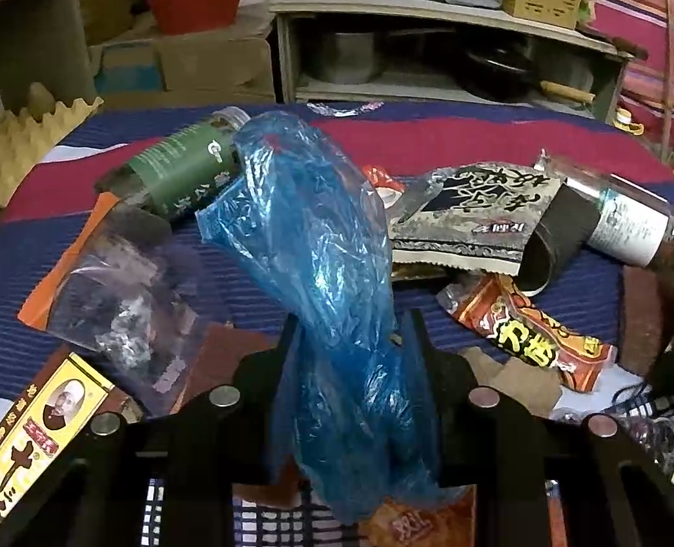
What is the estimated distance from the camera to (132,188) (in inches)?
9.17

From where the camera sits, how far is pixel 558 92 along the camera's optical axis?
0.649m

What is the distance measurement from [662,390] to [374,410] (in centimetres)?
19.8

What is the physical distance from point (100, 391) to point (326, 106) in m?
0.333

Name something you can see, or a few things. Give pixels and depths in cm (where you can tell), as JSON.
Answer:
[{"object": "yellow box", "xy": [29, 440]}, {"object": "crumpled blue plastic bag", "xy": [326, 266], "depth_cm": 11.4}, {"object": "green-labelled bottle", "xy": [177, 173], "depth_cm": 25.1}, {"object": "cloth-covered table", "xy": [578, 124], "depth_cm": 37.7}]

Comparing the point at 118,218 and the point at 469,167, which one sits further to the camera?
the point at 469,167

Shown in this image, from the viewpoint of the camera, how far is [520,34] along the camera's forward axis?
2.394 ft

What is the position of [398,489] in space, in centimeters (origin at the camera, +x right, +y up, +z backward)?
(1.8, -6.7, -10.9)

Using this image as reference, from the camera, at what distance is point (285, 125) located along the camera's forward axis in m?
0.127

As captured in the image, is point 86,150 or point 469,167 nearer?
point 469,167

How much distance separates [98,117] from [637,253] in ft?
1.730

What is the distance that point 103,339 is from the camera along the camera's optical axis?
17.9 cm

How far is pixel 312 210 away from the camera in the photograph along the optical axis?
0.116 m

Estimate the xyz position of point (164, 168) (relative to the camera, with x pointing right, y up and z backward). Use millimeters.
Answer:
(-118, 69, -246)

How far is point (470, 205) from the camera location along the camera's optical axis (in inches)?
8.81

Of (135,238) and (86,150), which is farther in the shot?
(86,150)

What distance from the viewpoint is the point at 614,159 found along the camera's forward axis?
334 mm

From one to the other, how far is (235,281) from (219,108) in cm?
24.2
